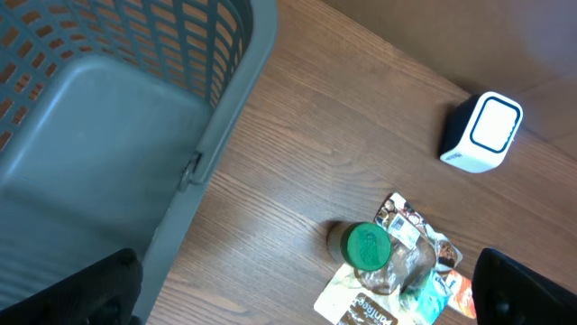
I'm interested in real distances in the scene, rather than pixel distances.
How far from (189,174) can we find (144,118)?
0.303m

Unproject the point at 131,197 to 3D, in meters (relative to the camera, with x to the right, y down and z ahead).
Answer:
(-0.225, 0.048, 0.415)

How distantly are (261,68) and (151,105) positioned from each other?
29.7cm

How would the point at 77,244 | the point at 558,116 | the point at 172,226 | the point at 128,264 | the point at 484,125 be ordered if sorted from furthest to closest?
the point at 558,116 > the point at 484,125 > the point at 77,244 > the point at 172,226 > the point at 128,264

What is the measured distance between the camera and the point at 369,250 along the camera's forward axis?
0.399 meters

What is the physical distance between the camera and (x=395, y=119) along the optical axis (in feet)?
1.781

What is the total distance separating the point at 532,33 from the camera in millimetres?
441

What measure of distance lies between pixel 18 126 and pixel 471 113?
0.681m

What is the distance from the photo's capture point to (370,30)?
0.572m

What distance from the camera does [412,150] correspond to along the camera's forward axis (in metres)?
0.538

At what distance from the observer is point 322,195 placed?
0.489 meters

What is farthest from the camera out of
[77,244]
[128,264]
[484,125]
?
[484,125]

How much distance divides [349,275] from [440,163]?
270 mm

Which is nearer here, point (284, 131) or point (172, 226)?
point (172, 226)

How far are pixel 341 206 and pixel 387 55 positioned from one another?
12.09 inches

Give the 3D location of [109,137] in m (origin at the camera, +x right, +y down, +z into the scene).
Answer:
(-0.262, -0.038, 0.423)

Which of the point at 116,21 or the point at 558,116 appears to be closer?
the point at 116,21

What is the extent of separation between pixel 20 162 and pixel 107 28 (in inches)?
8.68

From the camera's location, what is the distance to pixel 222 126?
0.648 ft

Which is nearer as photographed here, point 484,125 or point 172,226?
point 172,226

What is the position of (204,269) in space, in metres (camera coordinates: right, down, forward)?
(-0.126, 0.157, 0.432)

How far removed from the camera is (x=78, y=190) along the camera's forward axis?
403mm

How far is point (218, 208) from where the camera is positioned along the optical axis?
452 mm
